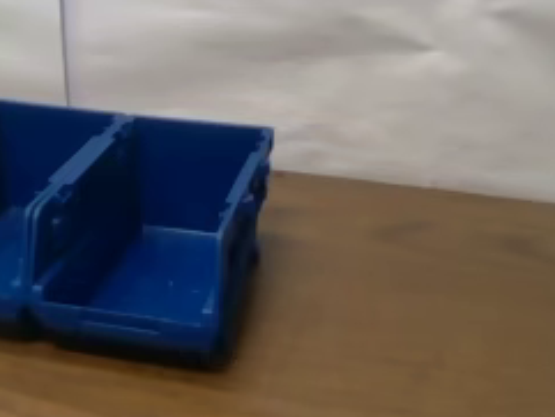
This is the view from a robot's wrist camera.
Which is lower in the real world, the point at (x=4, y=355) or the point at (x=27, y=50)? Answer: The point at (x=4, y=355) is lower.
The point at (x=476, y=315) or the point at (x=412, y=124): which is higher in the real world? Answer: The point at (x=412, y=124) is higher.
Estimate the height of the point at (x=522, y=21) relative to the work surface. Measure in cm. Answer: Its height is 13.9 centimetres.
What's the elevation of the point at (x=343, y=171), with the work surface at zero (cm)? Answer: Its height is 1.5 centimetres.
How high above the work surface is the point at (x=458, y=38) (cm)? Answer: It's 12.4 centimetres up.
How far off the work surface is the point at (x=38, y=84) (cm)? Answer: Its height is 5.7 centimetres.
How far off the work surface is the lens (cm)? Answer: It's 24.8 centimetres up.
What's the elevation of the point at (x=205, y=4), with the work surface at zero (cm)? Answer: It's 13.2 centimetres up.
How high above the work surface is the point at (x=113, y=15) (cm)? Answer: Its height is 11.7 centimetres.
